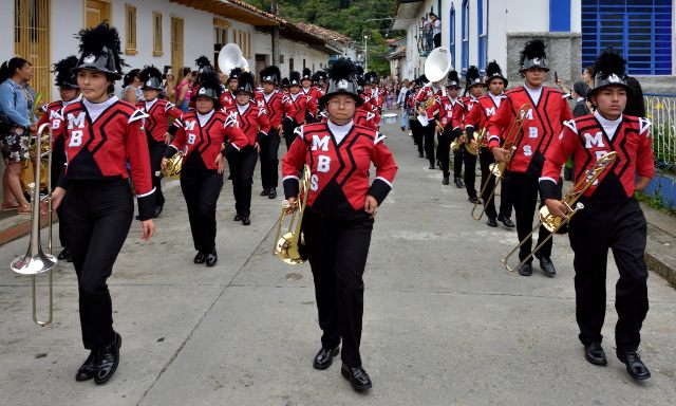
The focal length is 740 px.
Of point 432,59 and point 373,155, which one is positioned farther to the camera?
point 432,59

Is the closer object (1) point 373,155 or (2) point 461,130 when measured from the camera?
(1) point 373,155

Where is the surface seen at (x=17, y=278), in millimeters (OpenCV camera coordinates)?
(-2978, 701, 6840)

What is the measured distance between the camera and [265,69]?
1247 cm

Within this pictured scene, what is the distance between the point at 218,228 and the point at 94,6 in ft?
22.1

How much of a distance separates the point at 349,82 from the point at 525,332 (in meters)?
2.25

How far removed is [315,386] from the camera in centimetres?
435

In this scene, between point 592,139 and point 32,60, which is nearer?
point 592,139

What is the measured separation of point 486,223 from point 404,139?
14.2 meters

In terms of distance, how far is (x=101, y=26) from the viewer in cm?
472

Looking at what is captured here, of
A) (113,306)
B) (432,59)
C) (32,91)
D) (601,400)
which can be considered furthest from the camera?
(432,59)

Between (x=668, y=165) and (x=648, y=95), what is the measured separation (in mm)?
1558

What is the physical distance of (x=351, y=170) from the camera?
4406 mm

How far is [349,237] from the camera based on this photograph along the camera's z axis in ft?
14.4

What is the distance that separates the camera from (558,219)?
16.3 ft

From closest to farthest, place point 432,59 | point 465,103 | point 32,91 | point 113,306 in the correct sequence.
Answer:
point 113,306
point 32,91
point 465,103
point 432,59

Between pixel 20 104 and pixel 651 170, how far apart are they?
23.6 feet

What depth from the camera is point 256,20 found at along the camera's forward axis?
24.0 m

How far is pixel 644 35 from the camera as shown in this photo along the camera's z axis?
55.0ft

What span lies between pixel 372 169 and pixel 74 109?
411 inches

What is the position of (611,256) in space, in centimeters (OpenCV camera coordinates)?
(291, 57, 784)

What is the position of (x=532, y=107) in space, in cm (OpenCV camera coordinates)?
(186, -91, 704)

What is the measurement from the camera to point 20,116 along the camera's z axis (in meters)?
8.85
